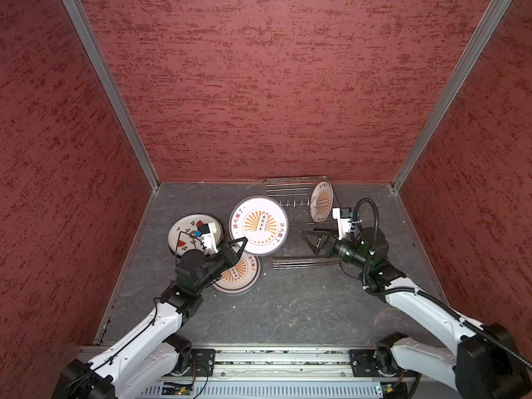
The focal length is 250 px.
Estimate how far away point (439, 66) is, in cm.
86.9
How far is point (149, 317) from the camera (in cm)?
53.6
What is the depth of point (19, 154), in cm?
57.6
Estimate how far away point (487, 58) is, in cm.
78.8
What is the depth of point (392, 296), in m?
0.577
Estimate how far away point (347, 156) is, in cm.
116.2
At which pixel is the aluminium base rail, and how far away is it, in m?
(230, 364), 0.763 m
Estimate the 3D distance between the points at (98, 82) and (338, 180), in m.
1.070
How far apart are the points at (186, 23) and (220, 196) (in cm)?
66.7
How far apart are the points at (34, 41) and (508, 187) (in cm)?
129.7
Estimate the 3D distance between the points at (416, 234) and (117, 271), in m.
1.264
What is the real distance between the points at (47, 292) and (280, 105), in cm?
92.3
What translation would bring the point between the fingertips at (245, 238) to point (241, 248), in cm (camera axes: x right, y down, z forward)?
-0.9, 2.4, -3.0
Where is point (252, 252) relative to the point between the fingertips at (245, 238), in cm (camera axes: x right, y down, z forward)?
2.4, 3.8, -1.8
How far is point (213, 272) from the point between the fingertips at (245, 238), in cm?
14.8
